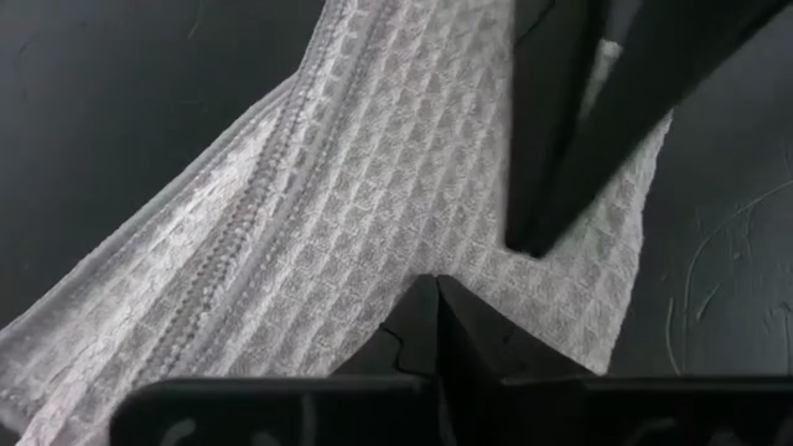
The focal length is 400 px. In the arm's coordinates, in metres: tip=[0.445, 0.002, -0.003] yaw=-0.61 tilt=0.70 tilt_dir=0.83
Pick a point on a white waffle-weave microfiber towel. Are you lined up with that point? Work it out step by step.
White waffle-weave microfiber towel: at (335, 202)
Where the gripper would land, going straight down: (433, 299)
Offset right in the picture ≈ -0.029 m
Offset up in the picture ≈ 0.027 m
Picture right, in the arm's axes = (cos(yaw), sin(yaw)) = (cos(-0.61), sin(-0.61)) = (0.820, -0.573)
Picture up, in the arm's axes = (-sin(yaw), cos(yaw)) = (0.573, 0.820)
Move = offset right × picture right + offset up × picture up = -0.029 × (0.820, -0.573) + 0.027 × (0.573, 0.820) = (-0.008, 0.039) m
New position = tip + move = (0.445, 0.002) + (-0.008, 0.039) = (0.437, 0.041) m
Length of the move = √((-0.008)² + 0.039²) = 0.040 m
Lined up (within 0.02 m)? 0.040 ≥ 0.02, so no
